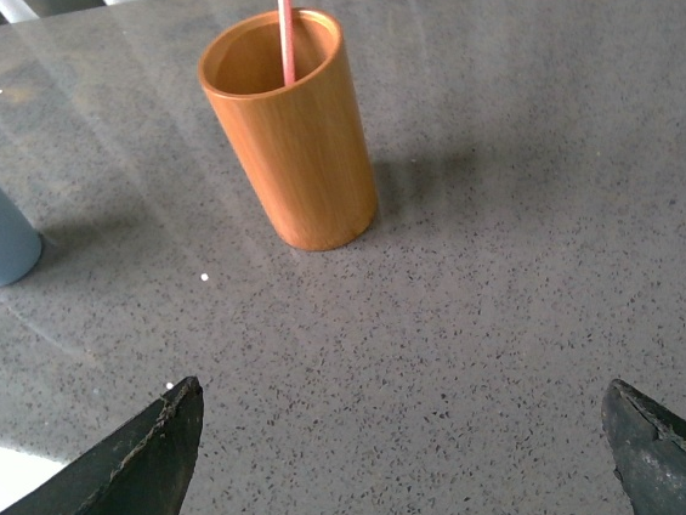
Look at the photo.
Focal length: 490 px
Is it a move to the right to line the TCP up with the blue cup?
No
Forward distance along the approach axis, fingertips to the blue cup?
Approx. 24.3 cm
